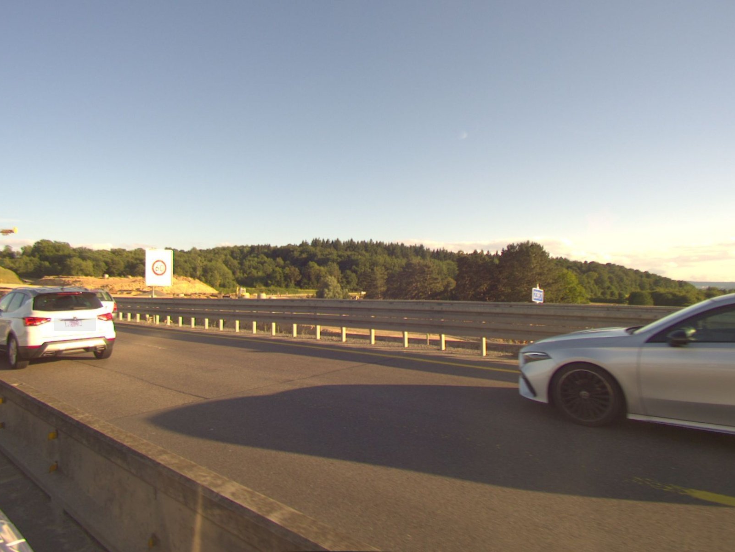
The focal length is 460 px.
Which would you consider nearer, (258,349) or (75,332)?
(75,332)

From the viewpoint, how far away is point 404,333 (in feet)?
35.9

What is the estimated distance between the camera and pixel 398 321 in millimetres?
11084

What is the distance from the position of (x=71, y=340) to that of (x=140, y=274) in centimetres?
1399

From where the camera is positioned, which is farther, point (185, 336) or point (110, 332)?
point (185, 336)

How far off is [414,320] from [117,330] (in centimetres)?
622

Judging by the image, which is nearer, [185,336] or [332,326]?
[332,326]

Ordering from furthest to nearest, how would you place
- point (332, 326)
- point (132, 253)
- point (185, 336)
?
point (132, 253)
point (185, 336)
point (332, 326)

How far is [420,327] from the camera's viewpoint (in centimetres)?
1070

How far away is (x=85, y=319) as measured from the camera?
23.8 ft

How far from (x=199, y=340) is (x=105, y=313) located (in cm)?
645

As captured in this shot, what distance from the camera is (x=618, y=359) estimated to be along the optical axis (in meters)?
4.94

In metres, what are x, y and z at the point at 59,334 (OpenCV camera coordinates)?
(-4.93, 0.91, 7.08)

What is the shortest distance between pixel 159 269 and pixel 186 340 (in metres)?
7.98

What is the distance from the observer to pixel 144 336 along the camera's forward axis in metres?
7.96

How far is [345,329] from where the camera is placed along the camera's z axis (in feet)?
39.6

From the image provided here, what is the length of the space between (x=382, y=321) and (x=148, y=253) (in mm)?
14098

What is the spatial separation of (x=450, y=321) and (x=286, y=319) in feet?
17.7

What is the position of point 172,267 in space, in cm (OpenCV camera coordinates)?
(-912, -37, 2098)

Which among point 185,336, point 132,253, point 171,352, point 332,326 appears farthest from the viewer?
point 132,253

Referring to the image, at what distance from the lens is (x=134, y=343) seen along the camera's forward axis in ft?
25.5

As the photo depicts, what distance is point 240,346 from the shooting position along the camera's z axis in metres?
12.0

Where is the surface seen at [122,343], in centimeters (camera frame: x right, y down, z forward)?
(-415, 112, 757)
